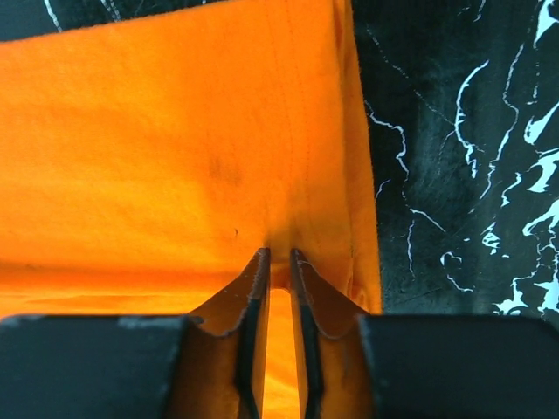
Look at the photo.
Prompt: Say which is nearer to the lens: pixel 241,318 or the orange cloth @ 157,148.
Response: pixel 241,318

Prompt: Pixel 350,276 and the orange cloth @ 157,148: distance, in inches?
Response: 3.8 in

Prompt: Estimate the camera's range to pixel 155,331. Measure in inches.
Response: 1.3 in

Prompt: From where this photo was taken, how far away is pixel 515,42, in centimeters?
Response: 11.0 cm

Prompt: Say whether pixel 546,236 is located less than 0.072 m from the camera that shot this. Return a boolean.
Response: false

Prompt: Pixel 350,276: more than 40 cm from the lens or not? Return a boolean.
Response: false

